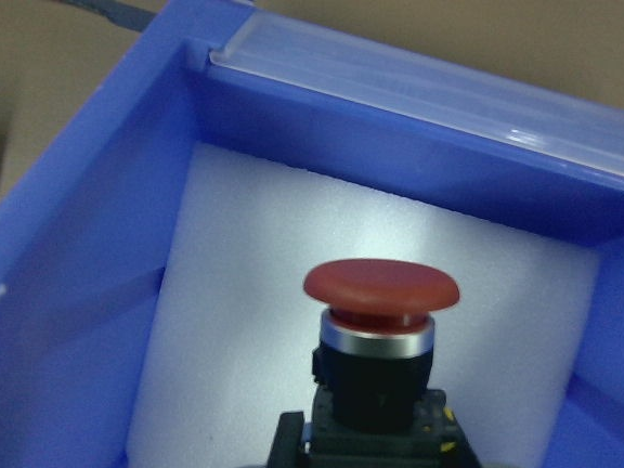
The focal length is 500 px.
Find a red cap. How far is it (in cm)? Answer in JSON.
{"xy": [371, 293], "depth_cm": 12.6}
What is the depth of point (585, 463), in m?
0.191
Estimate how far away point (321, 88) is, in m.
0.162
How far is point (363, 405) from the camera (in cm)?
12.5
